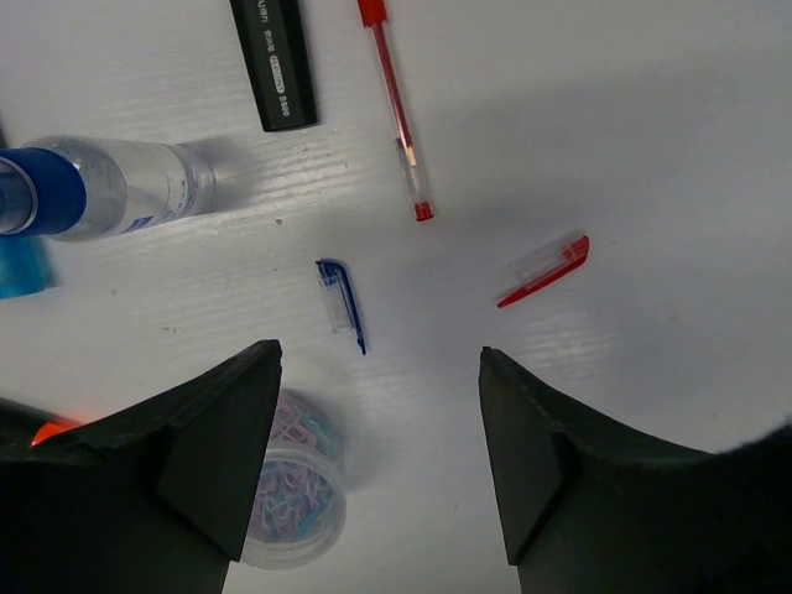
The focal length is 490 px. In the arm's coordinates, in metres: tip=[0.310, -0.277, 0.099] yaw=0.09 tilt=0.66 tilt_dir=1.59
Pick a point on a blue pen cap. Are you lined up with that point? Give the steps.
Blue pen cap: pixel (340, 301)
Going straight down, the gripper lands at: (374, 295)
Offset right in the picture ≈ -0.016 m
Offset up in the picture ≈ -0.004 m
Picture right, in the arm's axes = (cos(yaw), sin(yaw)) = (cos(0.09), sin(0.09)) = (0.996, 0.090)
Picture up, in the arm's axes = (-sin(yaw), cos(yaw)) = (-0.090, 0.996)
Move = offset right · picture right + offset up · picture up = -0.016 · (0.996, 0.090) + (-0.004) · (-0.090, 0.996) = (-0.016, -0.005) m
Target = tip + move = (0.310, -0.277) + (-0.016, -0.005) = (0.294, -0.282) m
Distance to move = √((-0.016)² + (-0.005)²) = 0.017 m
Lined up (within 0.02 m)? 0.017 < 0.02, so yes
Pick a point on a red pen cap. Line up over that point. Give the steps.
Red pen cap: pixel (545, 271)
Going straight down, the gripper lands at: (374, 295)
Offset right in the picture ≈ 0.081 m
Offset up in the picture ≈ 0.012 m
Picture right, in the arm's axes = (cos(yaw), sin(yaw)) = (cos(0.09), sin(0.09)) = (0.996, 0.090)
Picture up, in the arm's axes = (-sin(yaw), cos(yaw)) = (-0.090, 0.996)
Move = offset right · picture right + offset up · picture up = 0.081 · (0.996, 0.090) + 0.012 · (-0.090, 0.996) = (0.080, 0.019) m
Target = tip + move = (0.310, -0.277) + (0.080, 0.019) = (0.390, -0.258) m
Distance to move = √(0.080² + 0.019²) = 0.082 m
Lined up already (within 0.02 m)? 0.082 ≥ 0.02, so no
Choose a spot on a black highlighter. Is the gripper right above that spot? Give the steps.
Black highlighter: pixel (275, 63)
Going straight down, the gripper lands at: (374, 295)
Offset right in the picture ≈ -0.040 m
Offset up in the picture ≈ 0.099 m
Picture right, in the arm's axes = (cos(yaw), sin(yaw)) = (cos(0.09), sin(0.09)) = (0.996, 0.090)
Picture up, in the arm's axes = (-sin(yaw), cos(yaw)) = (-0.090, 0.996)
Move = offset right · picture right + offset up · picture up = -0.040 · (0.996, 0.090) + 0.099 · (-0.090, 0.996) = (-0.049, 0.095) m
Target = tip + move = (0.310, -0.277) + (-0.049, 0.095) = (0.261, -0.182) m
Distance to move = √((-0.049)² + 0.095²) = 0.107 m
Lined up (within 0.02 m)? 0.107 ≥ 0.02, so no
